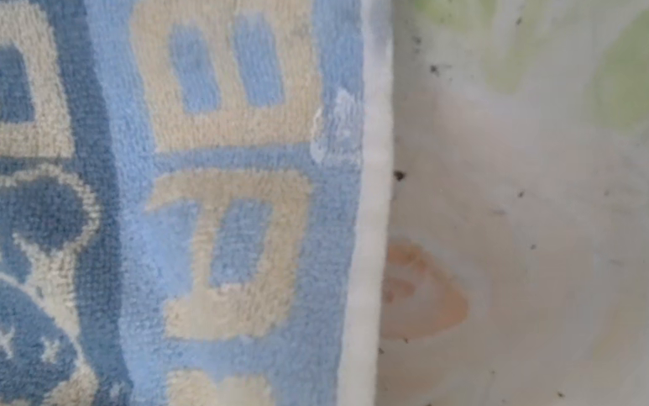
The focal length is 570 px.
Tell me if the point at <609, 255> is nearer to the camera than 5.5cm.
No
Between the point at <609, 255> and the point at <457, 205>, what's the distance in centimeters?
About 3.5cm apart.
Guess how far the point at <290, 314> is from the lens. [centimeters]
Its depth is about 12.4cm.
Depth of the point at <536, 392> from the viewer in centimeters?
Looks like 12.8cm.
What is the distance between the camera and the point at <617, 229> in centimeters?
The point at <617, 229> sits about 12.1cm away.
